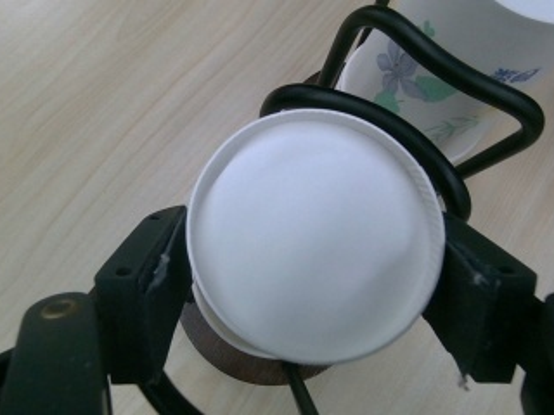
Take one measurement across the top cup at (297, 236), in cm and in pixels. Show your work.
Actual size: about 5.4 cm
Opposite edges: (187, 236), (444, 236)
Size in the image = 444 - 187 = 257 px
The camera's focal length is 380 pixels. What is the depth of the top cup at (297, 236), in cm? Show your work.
Depth = focal length * actual size / size in the image = 380 * 5.4 / 257 = 8.0 cm
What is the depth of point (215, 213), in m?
0.082
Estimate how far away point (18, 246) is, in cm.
21.0
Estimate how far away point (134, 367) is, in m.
0.071
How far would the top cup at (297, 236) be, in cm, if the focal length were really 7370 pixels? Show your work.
Depth = focal length * actual size / size in the image = 7370 * 5.4 / 257 = 154.9 cm
